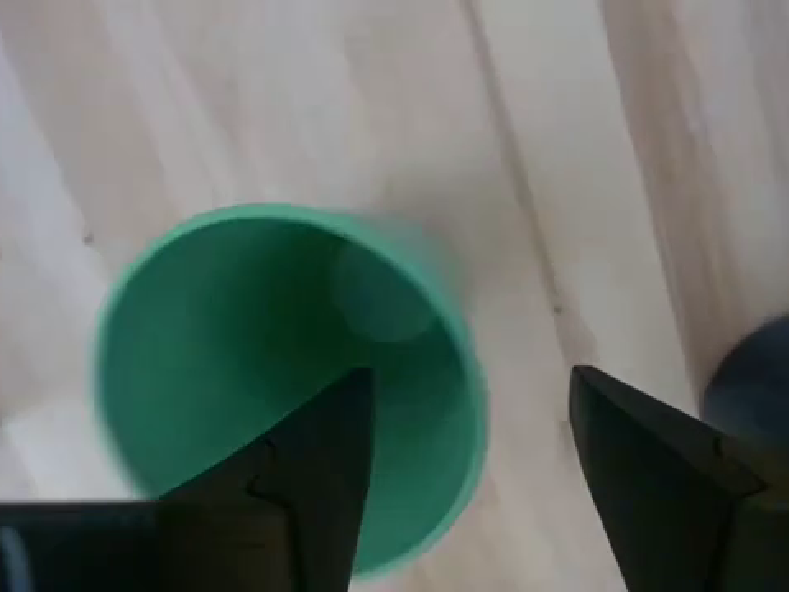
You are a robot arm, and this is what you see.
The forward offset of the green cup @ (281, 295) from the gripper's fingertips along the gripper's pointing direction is 0.07 m.
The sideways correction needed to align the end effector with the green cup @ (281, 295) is 0.06 m to the left.
